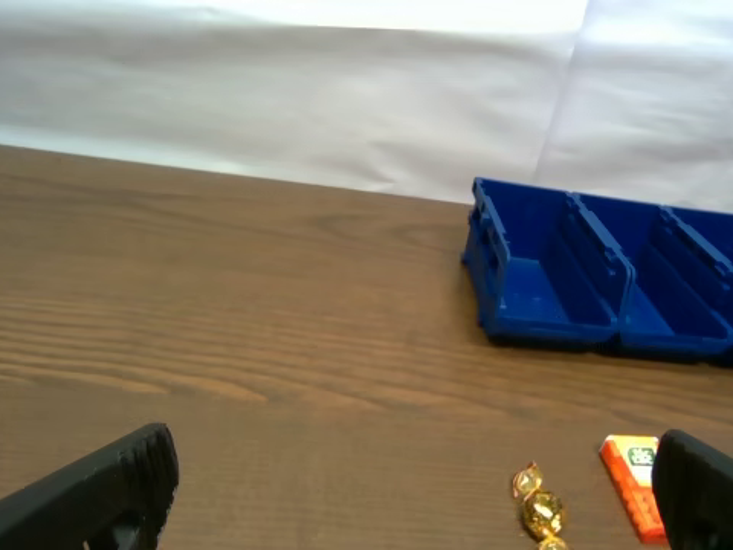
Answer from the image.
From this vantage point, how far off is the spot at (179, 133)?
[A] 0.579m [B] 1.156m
A
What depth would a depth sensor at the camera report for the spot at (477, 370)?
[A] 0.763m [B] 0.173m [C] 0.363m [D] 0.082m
C
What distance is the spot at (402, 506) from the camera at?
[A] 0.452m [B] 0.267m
B
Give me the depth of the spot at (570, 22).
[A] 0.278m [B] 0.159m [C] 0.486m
C
